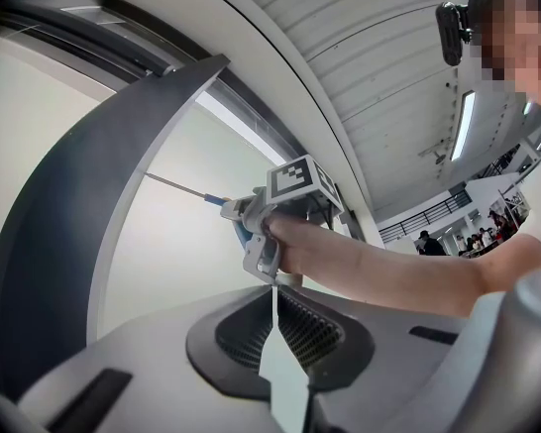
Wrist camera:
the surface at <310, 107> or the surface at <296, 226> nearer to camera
The surface at <296, 226>
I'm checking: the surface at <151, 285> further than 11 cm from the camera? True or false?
True
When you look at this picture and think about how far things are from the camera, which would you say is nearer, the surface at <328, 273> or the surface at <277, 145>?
The surface at <328, 273>
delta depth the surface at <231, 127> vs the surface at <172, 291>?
Roughly 34 cm
